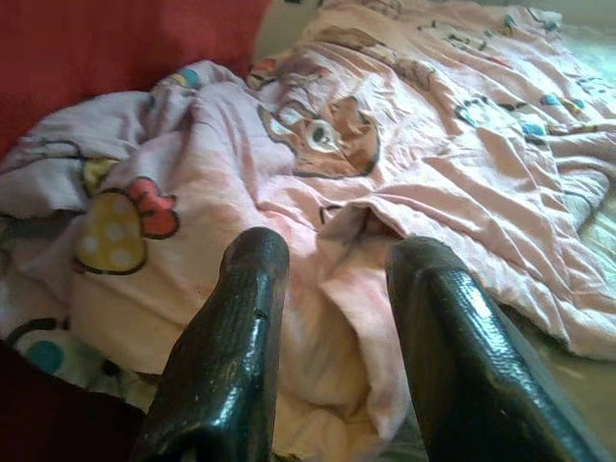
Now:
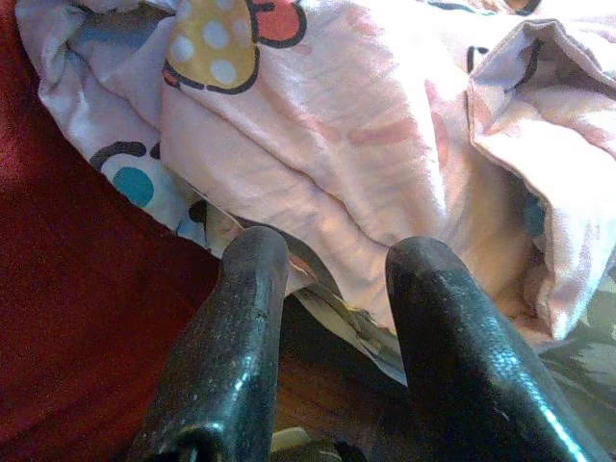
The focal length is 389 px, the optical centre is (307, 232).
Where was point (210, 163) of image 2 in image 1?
[111, 330]
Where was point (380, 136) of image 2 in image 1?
hidden
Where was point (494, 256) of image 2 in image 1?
[346, 375]
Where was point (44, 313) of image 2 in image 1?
out of view
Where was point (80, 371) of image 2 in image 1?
out of view
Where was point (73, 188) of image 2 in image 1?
out of view
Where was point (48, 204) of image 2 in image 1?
out of view
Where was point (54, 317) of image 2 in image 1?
out of view
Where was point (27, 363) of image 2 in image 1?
out of view
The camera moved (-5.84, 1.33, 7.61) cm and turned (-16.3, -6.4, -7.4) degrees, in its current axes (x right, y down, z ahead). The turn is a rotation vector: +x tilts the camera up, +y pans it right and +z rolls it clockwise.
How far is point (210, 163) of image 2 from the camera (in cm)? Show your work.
In image 1: (111, 330)
Lens distortion: small
Corrected for the turn = (111, 330) rotated by (16.3, 6.4, 7.4) degrees = (163, 194)
Disparity in x = 163 - 210 = -47 px
Pixels from centre = 163 - 307 = -144 px
Depth = (focal length × move right - pixels from centre × move ahead) / disparity = (389 × (-5.84) - (-144) × 7.61) / (-47) = (-2271.76 - (-1095.84)) / (-47) = -1175.92 / (-47) = 25.0 cm
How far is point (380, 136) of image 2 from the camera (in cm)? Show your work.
In image 1: hidden, so can't triangulate
Depth ≈ 23.3 cm
